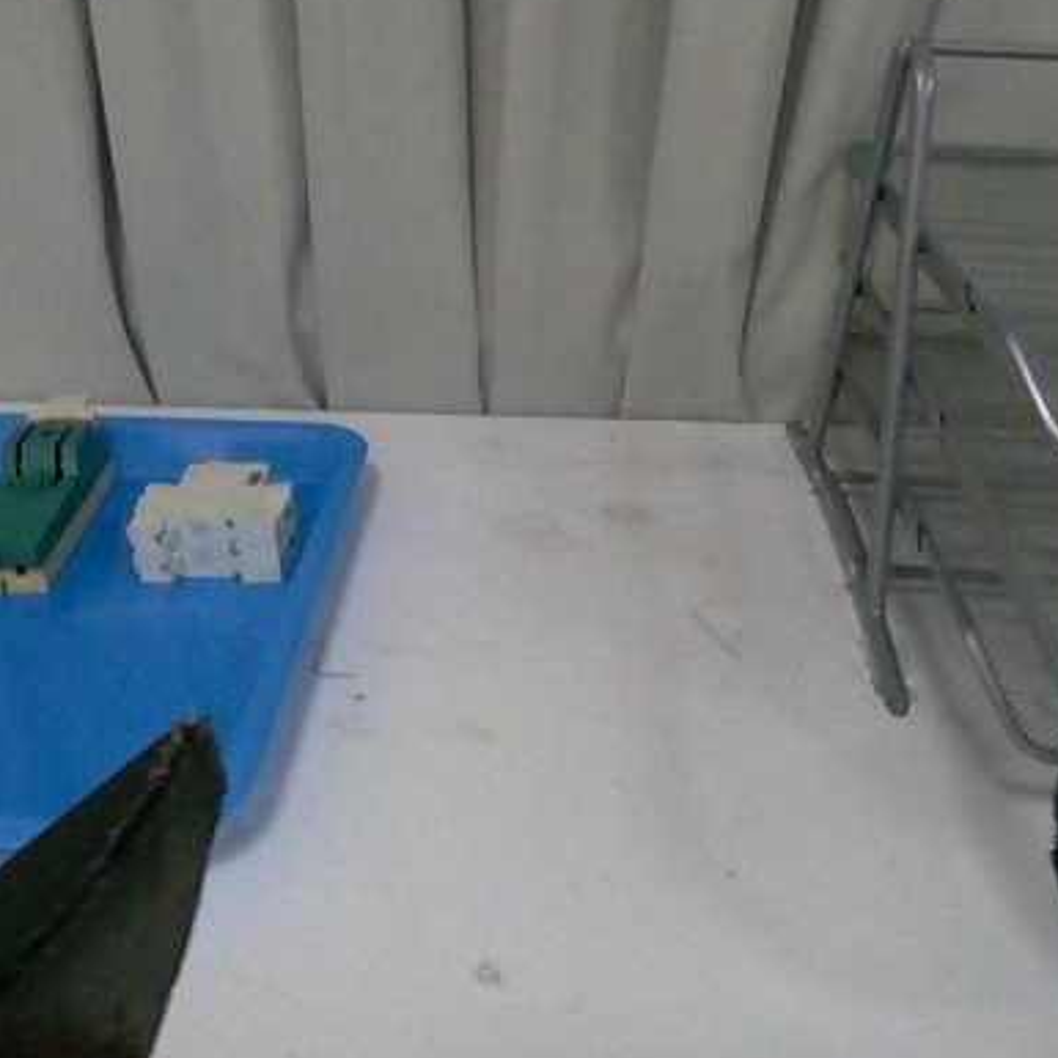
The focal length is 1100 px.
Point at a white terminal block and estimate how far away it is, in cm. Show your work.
Position in the image: (221, 520)
Edges: (133, 522), (292, 522)
Size in pixels = 292 - 133 = 159 px
Real size: about 7.9 cm
Depth = focal length * real size / size in pixels = 1100 * 7.9 / 159 = 54.7 cm
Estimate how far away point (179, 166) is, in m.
0.649
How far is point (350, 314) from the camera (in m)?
0.702
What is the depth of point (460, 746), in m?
0.473
